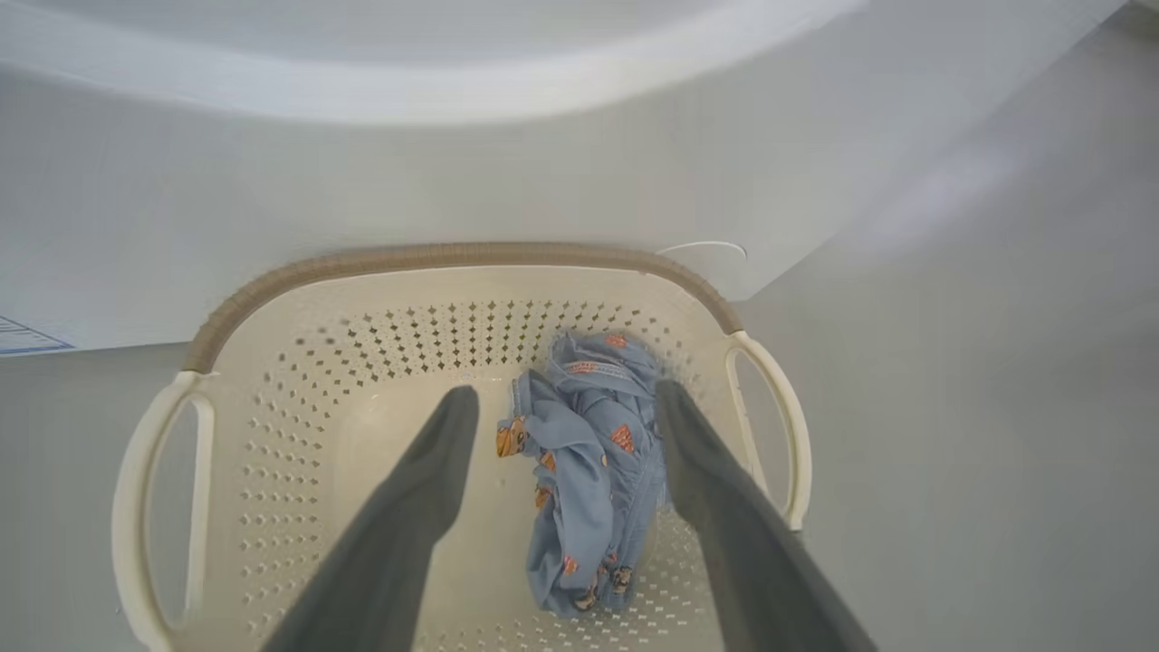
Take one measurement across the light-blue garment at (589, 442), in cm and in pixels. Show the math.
Actual size ≈ 17.0 cm
Edges: (581, 336), (602, 602)
Size in the image = √((602 - 581)² + (602 - 336)²) = 267 px
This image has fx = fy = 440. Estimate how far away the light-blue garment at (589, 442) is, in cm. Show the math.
Depth = focal length × actual size / size in the image = 440 × 17.0 / 267 = 28.0 cm
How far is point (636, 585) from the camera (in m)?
0.276
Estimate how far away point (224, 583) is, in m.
0.182
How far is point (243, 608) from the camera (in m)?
0.189
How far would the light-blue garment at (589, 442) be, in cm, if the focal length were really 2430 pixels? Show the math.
Depth = focal length × actual size / size in the image = 2430 × 17.0 / 267 = 154.7 cm
